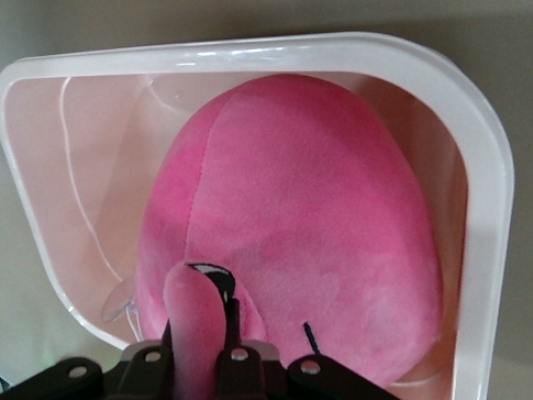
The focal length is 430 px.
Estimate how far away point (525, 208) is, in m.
0.274
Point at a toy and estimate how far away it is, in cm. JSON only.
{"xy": [191, 313], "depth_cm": 12.5}
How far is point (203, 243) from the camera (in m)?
0.163
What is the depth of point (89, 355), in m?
0.744
